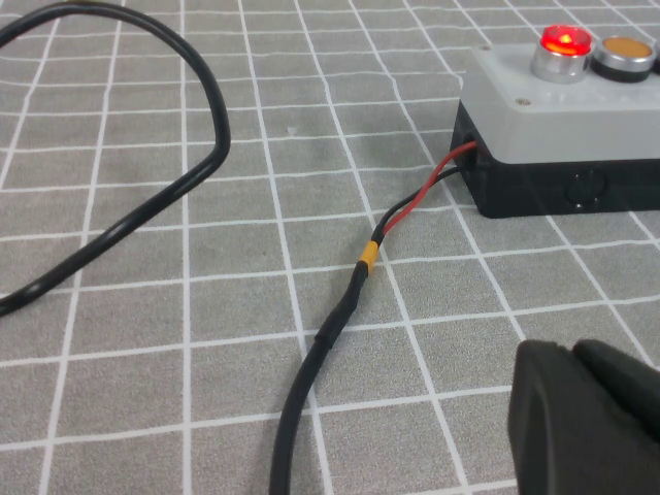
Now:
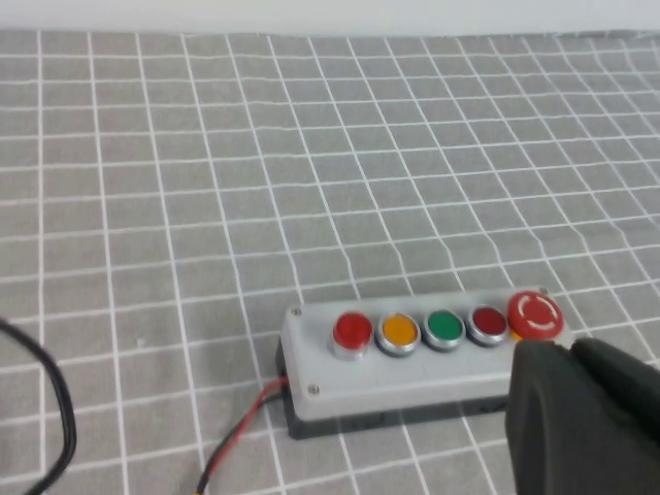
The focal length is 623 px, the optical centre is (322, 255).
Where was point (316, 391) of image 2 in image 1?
[526, 103]
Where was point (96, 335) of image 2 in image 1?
[242, 125]
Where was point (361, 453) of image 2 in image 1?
[578, 231]
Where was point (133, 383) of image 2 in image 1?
[285, 161]
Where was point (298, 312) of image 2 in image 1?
[488, 49]
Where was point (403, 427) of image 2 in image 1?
[630, 213]
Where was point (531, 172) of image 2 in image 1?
out of view
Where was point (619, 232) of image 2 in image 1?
out of view
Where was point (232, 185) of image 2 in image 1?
[381, 27]
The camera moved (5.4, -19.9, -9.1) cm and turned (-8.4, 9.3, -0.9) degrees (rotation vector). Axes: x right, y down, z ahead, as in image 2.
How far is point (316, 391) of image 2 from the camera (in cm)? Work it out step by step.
In image 1: (526, 103)
Lens distortion: small
Corrected for the turn = (526, 103) rotated by (8.4, -9.3, 0.9) degrees = (428, 13)
Shift in y = 13 - 391 = -378 px
Pixels from centre = 13 - 255 = -242 px
Depth = (focal length * move down - pixels from centre * move ahead) / shift = (623 * (-19.9) - (-242) * (-9.1)) / (-378) = (-12397.7 - 2202.2) / (-378) = -14599.9 / (-378) = 38.6 cm
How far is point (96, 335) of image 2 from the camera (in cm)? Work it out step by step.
In image 1: (242, 125)
Lens distortion: small
Corrected for the turn = (242, 125) rotated by (8.4, -9.3, 0.9) degrees = (133, 17)
Shift in y = 17 - 335 = -318 px
Pixels from centre = 17 - 255 = -238 px
Depth = (focal length * move down - pixels from centre * move ahead) / shift = (623 * (-19.9) - (-238) * (-9.1)) / (-318) = (-12397.7 - 2165.8) / (-318) = -14563.5 / (-318) = 45.8 cm
